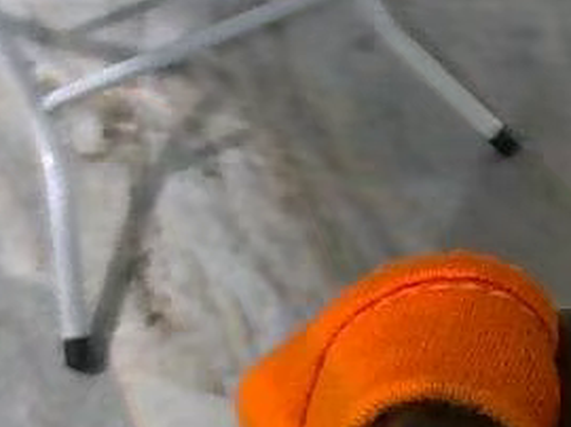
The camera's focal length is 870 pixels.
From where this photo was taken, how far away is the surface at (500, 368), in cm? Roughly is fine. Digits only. 7
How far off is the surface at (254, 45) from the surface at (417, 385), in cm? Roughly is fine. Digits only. 101
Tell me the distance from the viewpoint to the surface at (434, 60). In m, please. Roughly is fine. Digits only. 0.93
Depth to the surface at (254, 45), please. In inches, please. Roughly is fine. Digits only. 42
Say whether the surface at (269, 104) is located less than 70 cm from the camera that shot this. no
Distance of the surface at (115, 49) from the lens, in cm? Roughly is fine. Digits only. 107
